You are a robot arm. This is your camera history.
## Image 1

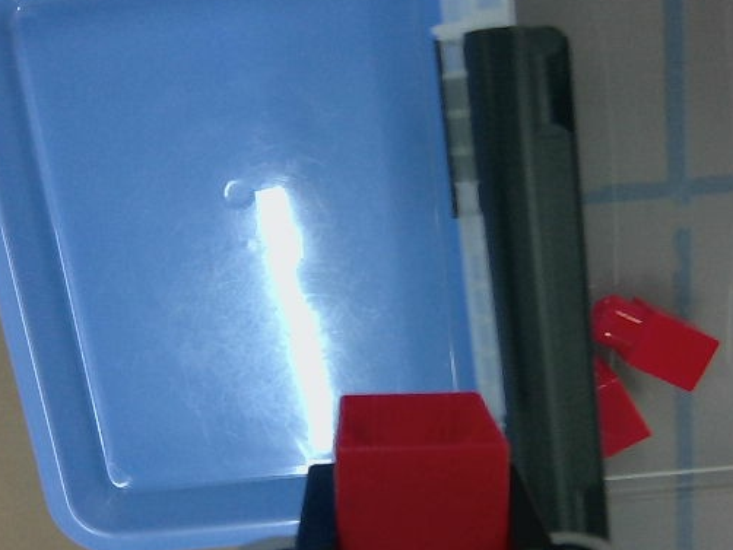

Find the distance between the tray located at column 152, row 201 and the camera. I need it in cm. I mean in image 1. 37.1 centimetres
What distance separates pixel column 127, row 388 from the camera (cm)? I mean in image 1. 39.5 centimetres
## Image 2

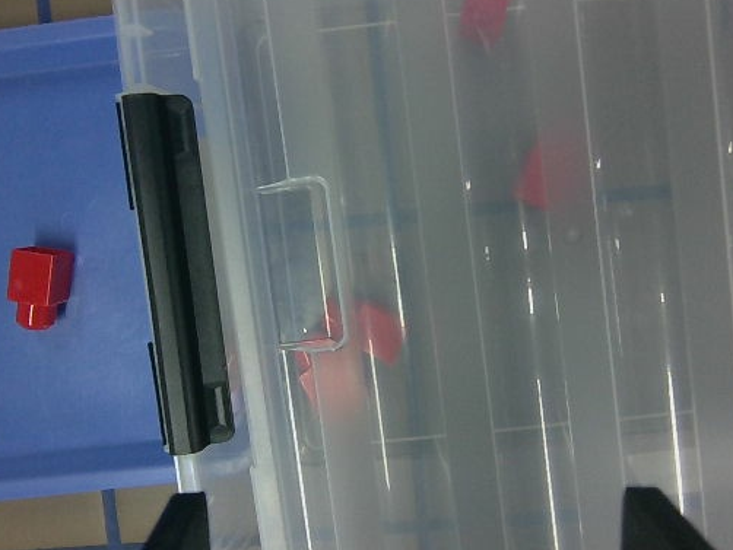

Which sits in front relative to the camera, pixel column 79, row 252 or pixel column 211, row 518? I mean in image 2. Pixel column 211, row 518
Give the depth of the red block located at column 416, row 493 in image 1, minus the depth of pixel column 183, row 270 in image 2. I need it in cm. -20.2 centimetres
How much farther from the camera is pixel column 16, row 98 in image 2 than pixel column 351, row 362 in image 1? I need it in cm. 9.8 centimetres
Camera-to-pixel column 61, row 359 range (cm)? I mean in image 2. 50.5 centimetres
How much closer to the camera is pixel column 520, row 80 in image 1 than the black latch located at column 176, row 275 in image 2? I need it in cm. 13.5 centimetres
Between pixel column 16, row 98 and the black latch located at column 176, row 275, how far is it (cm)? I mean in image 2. 26.2 centimetres
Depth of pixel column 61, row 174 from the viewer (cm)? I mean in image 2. 49.1 centimetres
